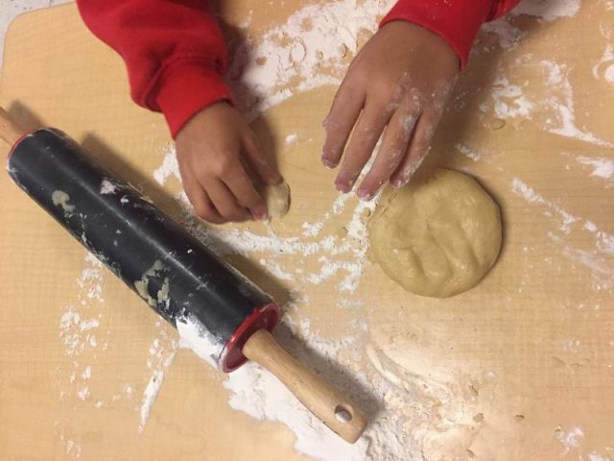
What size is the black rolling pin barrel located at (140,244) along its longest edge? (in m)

0.230

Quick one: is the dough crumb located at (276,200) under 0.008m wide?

No

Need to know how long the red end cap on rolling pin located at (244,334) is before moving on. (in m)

0.062

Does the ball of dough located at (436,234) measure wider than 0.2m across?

No

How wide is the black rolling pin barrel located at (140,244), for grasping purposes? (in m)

0.059

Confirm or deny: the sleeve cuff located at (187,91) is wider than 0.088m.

No

